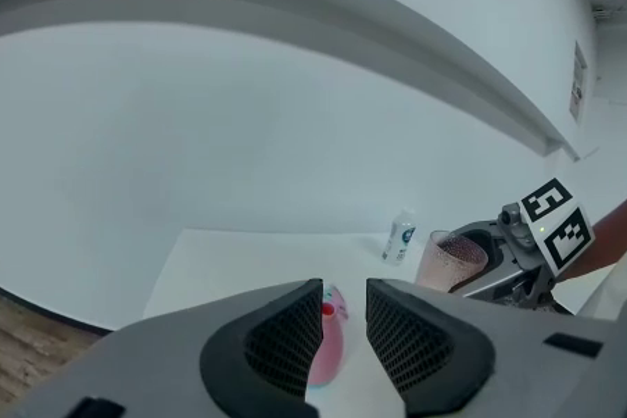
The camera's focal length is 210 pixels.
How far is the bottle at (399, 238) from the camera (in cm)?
65.9
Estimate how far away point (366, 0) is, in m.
0.483
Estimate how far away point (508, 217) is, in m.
0.214
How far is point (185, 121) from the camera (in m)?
0.512
